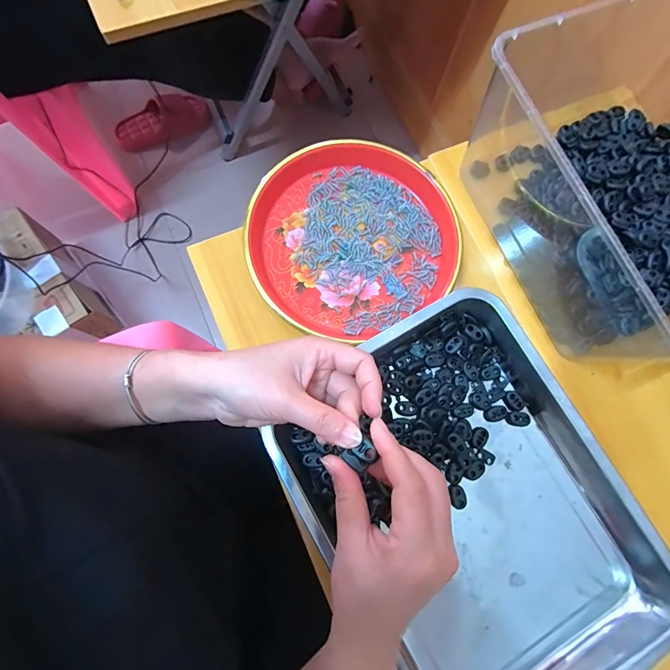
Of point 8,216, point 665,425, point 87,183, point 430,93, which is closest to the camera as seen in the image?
point 665,425

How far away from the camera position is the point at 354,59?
115.3 centimetres

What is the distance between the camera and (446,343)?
0.388 meters

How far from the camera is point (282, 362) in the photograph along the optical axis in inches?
9.69

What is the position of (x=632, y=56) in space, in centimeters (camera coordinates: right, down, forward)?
(40.8, -38.3, 51.1)

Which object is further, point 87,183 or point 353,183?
point 87,183

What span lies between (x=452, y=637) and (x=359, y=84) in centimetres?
138.9

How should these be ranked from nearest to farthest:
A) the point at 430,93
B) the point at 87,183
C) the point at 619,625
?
the point at 619,625 < the point at 87,183 < the point at 430,93

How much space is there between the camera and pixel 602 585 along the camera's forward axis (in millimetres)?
366

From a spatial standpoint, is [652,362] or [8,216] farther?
[8,216]

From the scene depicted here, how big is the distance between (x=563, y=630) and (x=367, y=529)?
0.937ft

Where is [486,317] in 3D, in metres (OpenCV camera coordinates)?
(0.160, -0.019, 0.392)

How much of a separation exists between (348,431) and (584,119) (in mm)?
531

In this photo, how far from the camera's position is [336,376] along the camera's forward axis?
26.9cm

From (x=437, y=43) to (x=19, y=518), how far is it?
1098 mm

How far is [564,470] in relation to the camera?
386mm

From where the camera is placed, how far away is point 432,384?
0.385m

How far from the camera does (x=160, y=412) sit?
26.4 centimetres

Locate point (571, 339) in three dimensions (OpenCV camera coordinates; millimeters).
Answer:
(260, 5, 408)

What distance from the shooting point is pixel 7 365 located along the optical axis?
0.274 metres

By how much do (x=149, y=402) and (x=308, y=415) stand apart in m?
0.117

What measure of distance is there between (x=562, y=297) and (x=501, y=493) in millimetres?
220

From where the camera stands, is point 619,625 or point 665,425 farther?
point 665,425
